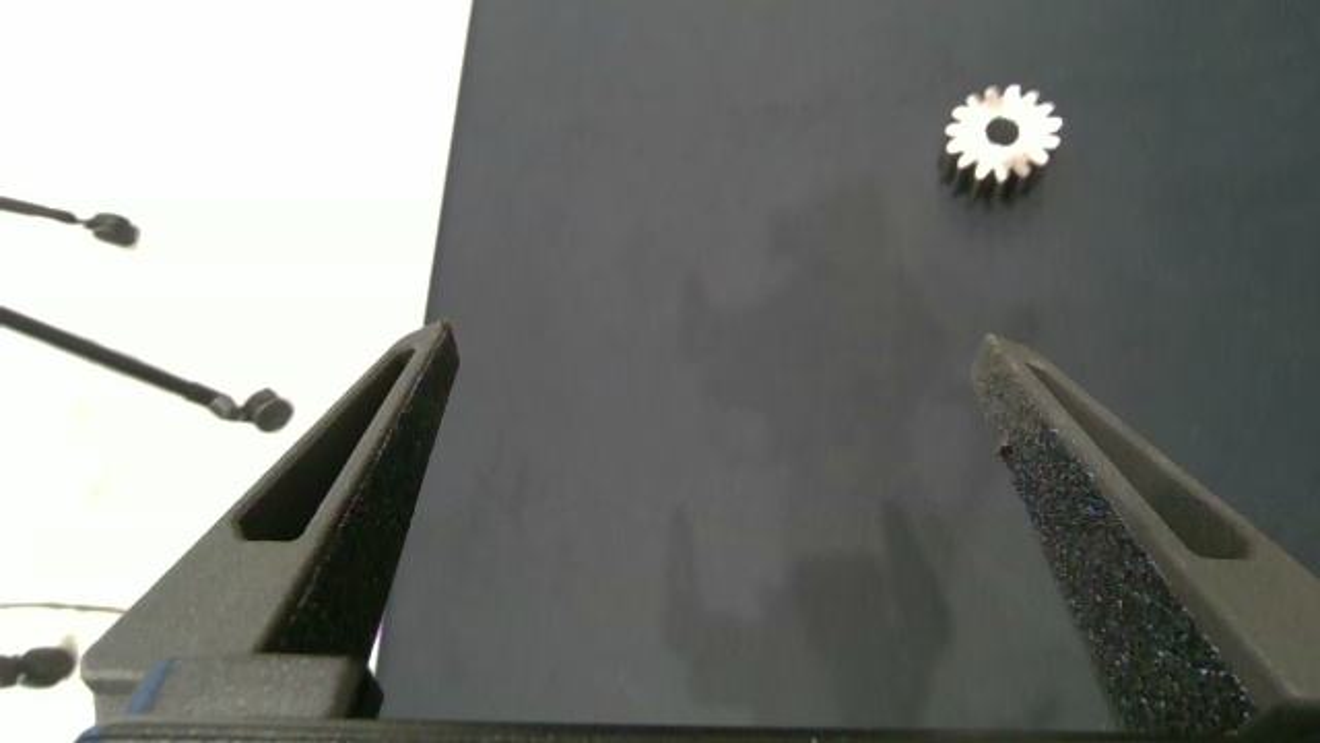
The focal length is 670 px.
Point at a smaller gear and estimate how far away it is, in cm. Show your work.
Position in the image: (1001, 133)
Edge pixels: (1003, 93), (1003, 190)
Span in pixels = 190 − 93 = 97 px
Actual span ≈ 4.7 cm
Depth = focal length × actual span ÷ span in pixels = 670 × 4.7 ÷ 97 = 32.5 cm
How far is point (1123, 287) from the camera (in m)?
0.32
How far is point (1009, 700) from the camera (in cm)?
29.5
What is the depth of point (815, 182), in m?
0.37
